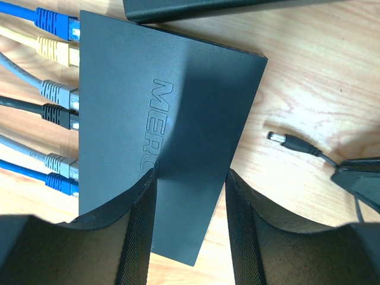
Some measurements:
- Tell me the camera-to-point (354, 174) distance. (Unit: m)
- 0.132 m.
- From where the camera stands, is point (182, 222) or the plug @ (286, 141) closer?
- The plug @ (286, 141).
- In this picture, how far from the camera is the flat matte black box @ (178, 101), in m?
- 0.126 m.
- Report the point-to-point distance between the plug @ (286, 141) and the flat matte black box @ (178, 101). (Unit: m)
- 0.071 m.
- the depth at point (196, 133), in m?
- 0.132 m.
